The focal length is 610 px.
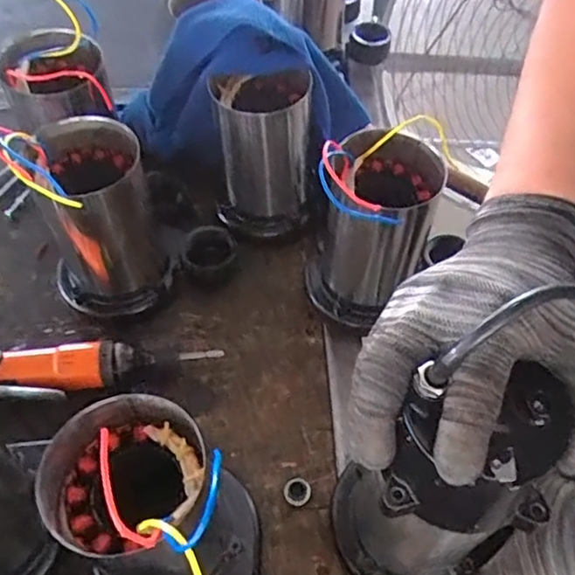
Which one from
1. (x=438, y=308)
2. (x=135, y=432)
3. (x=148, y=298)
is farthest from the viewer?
(x=148, y=298)

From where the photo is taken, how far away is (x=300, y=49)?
56.7 cm

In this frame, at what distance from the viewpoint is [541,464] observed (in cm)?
28.9

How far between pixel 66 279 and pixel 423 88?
82.1cm

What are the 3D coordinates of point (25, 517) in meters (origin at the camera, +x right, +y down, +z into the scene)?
(-0.189, 0.167, 0.455)

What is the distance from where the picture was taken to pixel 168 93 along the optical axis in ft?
2.04

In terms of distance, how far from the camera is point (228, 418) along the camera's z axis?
546mm

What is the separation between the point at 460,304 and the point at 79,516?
10.01 inches

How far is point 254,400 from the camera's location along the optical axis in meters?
0.56

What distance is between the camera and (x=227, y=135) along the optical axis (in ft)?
1.93

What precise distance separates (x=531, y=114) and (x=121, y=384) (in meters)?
0.40

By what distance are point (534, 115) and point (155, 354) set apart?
0.38 meters

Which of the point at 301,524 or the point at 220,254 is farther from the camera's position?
the point at 220,254

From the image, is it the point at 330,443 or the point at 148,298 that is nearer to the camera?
the point at 330,443

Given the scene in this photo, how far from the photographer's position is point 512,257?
32.6 cm

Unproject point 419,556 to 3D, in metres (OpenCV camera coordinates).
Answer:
(0.096, 0.195, 0.437)

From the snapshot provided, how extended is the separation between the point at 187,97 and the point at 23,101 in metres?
0.15

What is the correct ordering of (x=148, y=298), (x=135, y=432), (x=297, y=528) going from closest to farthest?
(x=135, y=432), (x=297, y=528), (x=148, y=298)

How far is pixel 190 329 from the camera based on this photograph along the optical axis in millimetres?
597

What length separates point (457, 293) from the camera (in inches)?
11.93

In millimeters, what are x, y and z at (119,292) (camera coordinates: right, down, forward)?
(-157, 5, 589)

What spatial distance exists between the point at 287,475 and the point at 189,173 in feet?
1.22

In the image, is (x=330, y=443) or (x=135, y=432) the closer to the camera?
(x=135, y=432)
